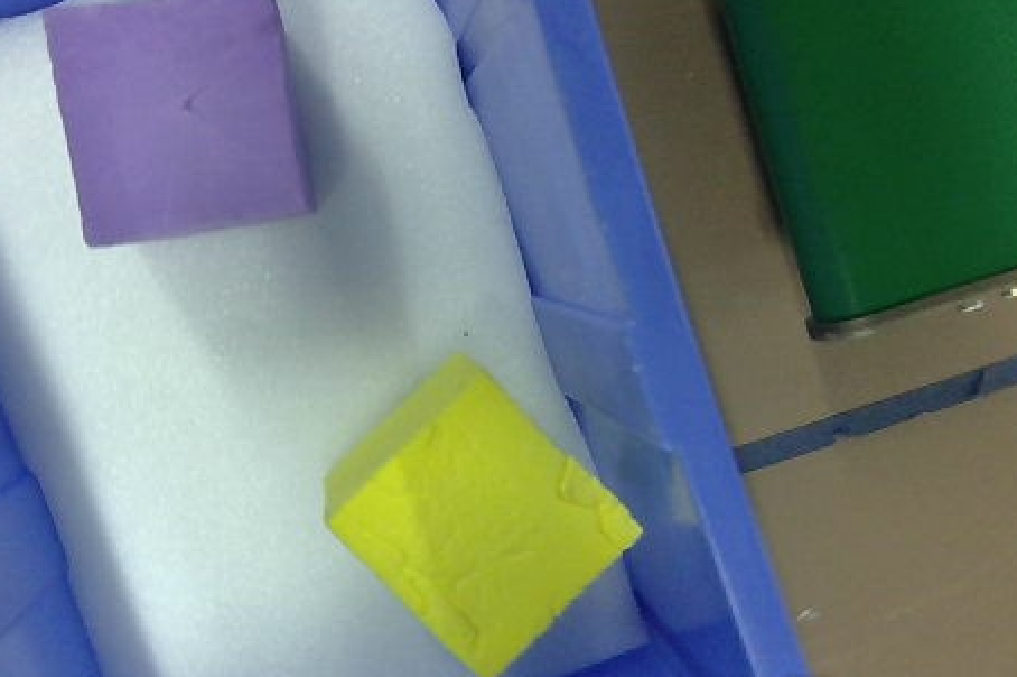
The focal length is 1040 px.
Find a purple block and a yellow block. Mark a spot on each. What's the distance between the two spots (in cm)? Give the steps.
Purple block: pixel (182, 108), depth ≈ 26.3 cm
Yellow block: pixel (480, 512), depth ≈ 27.1 cm
Gap in the image plane ≈ 12.9 cm
Depth gap = 27.1 − 26.3 = 0.8 cm
Total distance = √(gap in the image plane² + depth gap²) = √(12.9² + 0.8²) = 12.9 cm
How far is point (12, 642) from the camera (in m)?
0.28
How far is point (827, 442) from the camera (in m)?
0.37
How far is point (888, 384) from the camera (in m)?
0.36
